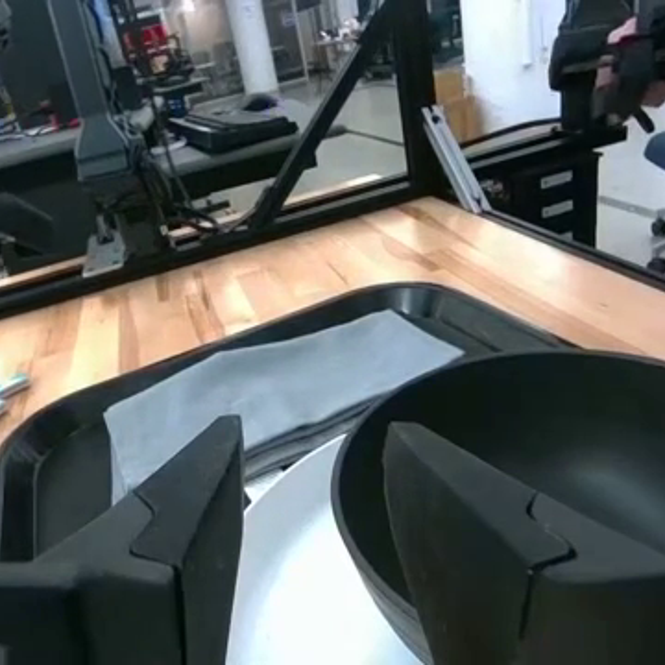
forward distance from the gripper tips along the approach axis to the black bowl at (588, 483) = 11.5 cm.
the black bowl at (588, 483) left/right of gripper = Right.
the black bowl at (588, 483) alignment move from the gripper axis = Right 12.6 cm and down 8.6 cm.
